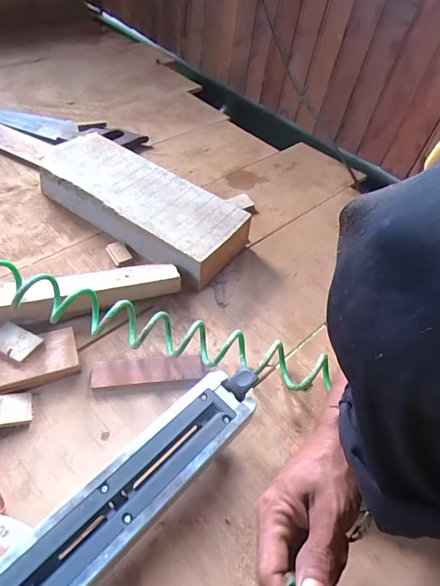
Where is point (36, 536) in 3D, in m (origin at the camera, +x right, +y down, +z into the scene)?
(-0.158, 0.210, 0.323)

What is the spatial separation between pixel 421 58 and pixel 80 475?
34.75 inches

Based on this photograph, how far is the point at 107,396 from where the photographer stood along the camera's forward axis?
485 mm

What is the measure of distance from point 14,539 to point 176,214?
0.467 meters

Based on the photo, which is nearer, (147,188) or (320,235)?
(147,188)

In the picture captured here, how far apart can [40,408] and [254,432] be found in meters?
0.269

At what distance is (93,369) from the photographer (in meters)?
0.498

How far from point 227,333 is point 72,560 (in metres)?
0.329

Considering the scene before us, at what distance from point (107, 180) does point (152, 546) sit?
1.826ft

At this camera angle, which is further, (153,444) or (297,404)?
(297,404)

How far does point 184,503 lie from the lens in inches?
16.48

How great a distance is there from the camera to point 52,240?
657mm

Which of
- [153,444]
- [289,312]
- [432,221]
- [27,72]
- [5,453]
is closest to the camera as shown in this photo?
[432,221]

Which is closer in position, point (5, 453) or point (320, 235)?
point (5, 453)

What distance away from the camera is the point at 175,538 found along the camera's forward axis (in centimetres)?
39.7

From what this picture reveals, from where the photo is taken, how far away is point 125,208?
620mm

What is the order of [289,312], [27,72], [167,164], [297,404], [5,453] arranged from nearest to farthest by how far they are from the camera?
[5,453], [297,404], [289,312], [167,164], [27,72]

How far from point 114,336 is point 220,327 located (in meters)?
0.156

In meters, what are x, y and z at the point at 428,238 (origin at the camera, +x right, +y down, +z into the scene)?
(0.074, -0.019, 0.132)

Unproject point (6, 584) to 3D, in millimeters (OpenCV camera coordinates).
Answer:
(-173, 236, 304)

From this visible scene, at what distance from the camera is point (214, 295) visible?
1.985 feet

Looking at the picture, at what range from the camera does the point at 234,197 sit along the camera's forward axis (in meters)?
0.765

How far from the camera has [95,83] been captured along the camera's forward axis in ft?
3.545
